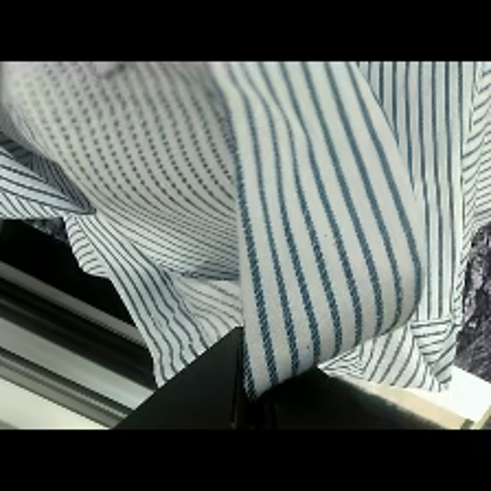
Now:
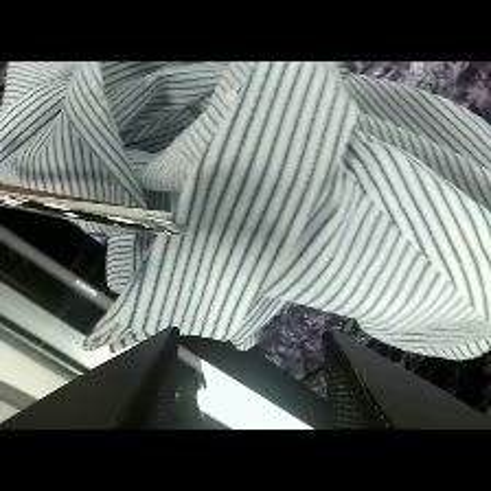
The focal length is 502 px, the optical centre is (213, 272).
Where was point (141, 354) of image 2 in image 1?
on the gripper
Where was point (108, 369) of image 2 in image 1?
on the gripper
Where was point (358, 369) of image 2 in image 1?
on the gripper
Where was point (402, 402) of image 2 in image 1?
on the gripper
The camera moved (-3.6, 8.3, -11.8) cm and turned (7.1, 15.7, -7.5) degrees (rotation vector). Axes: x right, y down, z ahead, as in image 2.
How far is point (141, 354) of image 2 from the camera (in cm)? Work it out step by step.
Same point in image 1: it moves with the camera, so can't triangulate
Estimated depth ≈ 14.7 cm
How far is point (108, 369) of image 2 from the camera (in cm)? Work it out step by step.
Same point in image 1: it moves with the camera, so can't triangulate
Estimated depth ≈ 13.6 cm
